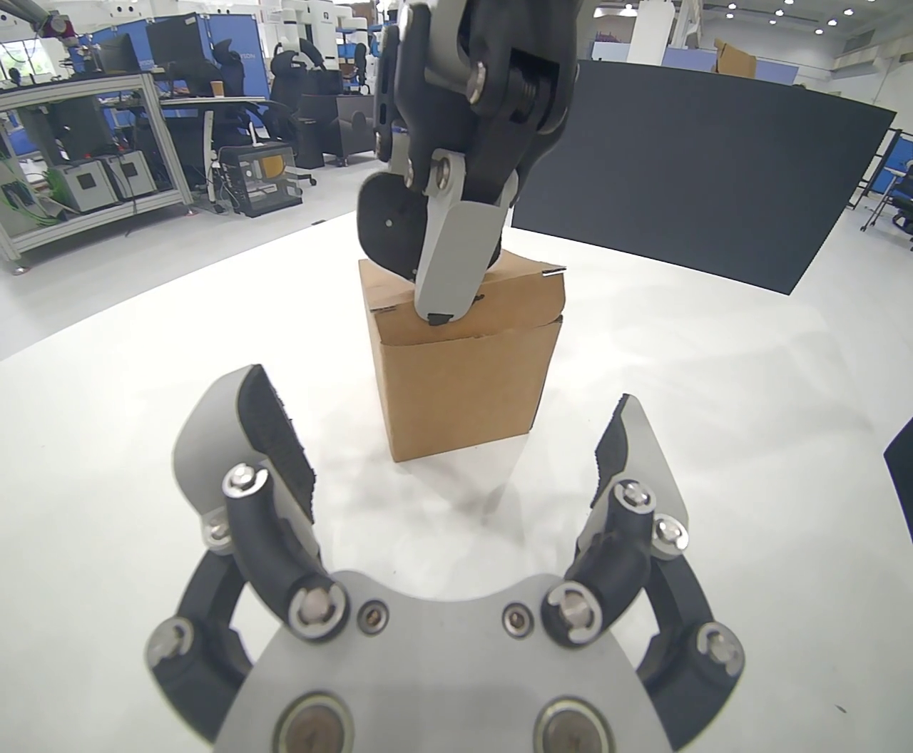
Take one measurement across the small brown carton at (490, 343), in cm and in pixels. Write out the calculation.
True span ≈ 8.7 cm
Edge pixels: (374, 361), (559, 334)
Apparent span = √((559 - 374)² + (361 - 334)²) = 187 px
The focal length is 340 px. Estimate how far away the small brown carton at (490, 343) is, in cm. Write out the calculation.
Distance = focal length × true span / apparent span = 340 × 8.7 / 187 = 15.8 cm
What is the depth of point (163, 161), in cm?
238.7
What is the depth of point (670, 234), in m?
0.836
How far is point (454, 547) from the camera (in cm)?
15.5
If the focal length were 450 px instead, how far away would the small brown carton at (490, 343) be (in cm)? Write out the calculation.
Distance = focal length × true span / apparent span = 450 × 8.7 / 187 = 20.9 cm
